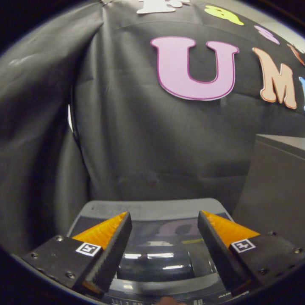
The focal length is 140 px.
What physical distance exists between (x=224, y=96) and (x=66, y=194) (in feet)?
1.991

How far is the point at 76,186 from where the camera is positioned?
370mm

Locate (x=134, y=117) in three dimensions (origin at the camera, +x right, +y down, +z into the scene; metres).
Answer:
(-0.062, -0.130, 0.442)

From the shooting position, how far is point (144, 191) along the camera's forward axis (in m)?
0.525

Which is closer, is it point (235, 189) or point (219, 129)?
point (219, 129)

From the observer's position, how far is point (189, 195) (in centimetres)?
52.3

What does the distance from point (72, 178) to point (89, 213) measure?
0.154m

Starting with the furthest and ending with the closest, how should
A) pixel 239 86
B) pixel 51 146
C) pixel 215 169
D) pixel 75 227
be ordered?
1. pixel 215 169
2. pixel 239 86
3. pixel 51 146
4. pixel 75 227

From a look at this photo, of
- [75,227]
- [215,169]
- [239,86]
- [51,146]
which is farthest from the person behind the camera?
[215,169]

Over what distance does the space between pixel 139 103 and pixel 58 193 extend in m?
0.398

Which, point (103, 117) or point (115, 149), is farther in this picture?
point (115, 149)

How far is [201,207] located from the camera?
29.2cm

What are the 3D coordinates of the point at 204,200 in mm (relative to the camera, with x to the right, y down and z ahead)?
(132, 141, 320)

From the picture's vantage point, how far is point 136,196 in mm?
532

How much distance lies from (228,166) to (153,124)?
33.4cm

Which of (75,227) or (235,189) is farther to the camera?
(235,189)

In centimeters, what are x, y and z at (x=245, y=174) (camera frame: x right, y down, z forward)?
(38.7, 10.5, 48.5)

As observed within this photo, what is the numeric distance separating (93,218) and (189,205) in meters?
0.227

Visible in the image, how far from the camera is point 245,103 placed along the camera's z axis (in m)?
0.388

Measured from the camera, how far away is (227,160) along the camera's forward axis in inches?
18.48

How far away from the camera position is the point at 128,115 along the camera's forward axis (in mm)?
440

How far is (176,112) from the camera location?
0.428m

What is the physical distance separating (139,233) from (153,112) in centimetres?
39.3
